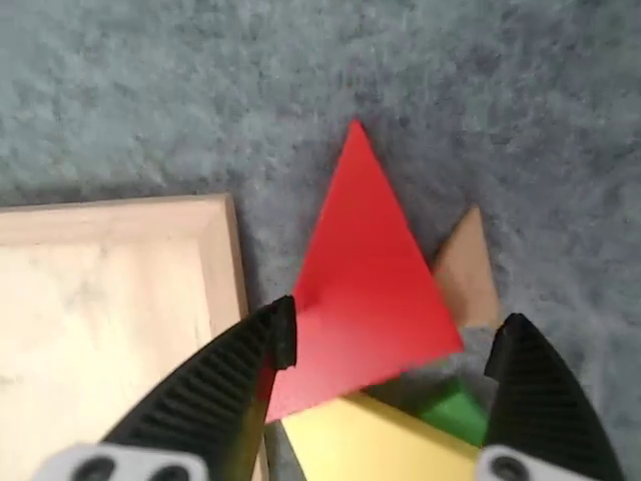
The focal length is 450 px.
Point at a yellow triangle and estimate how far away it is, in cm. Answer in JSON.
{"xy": [353, 438], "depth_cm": 14.2}
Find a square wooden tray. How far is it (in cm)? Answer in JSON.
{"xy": [116, 288], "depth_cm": 14.6}
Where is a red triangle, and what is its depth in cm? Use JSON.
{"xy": [373, 313], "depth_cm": 13.0}
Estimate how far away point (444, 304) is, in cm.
12.6
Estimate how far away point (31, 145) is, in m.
0.136
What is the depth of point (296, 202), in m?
0.136
